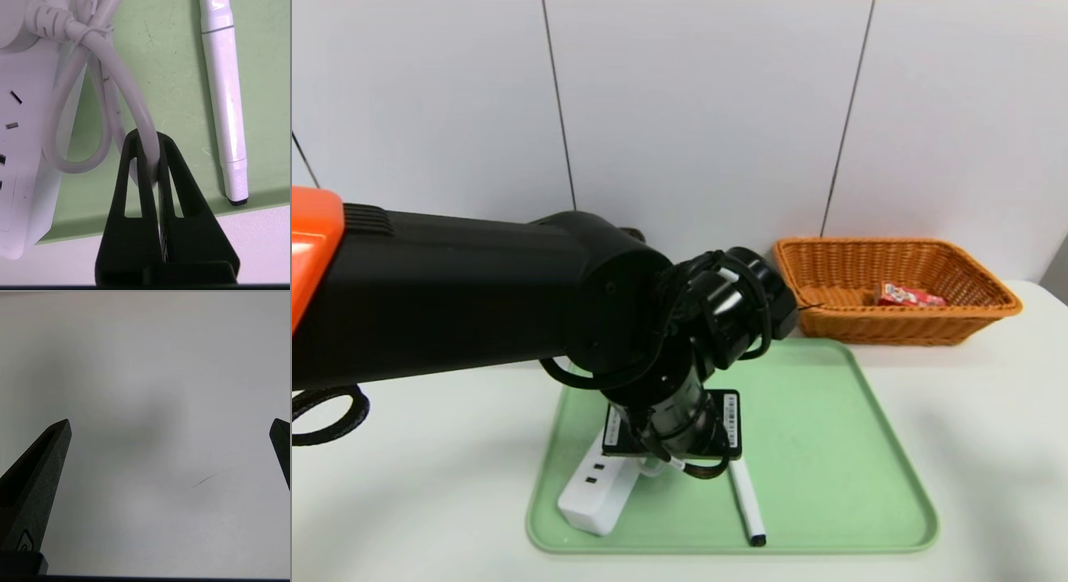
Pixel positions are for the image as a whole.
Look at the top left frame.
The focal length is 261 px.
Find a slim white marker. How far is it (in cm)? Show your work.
Pixel: (226, 104)
Edges: (212, 103), (241, 100)
Apparent size = √((241 - 212)² + (103 - 100)²) = 29 px
Actual size ≈ 1.7 cm
Distance = focal length · actual size / apparent size = 261 · 1.7 / 29 = 15.3 cm
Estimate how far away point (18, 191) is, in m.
0.167
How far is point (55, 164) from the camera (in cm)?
15.8
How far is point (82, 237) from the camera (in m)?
0.193
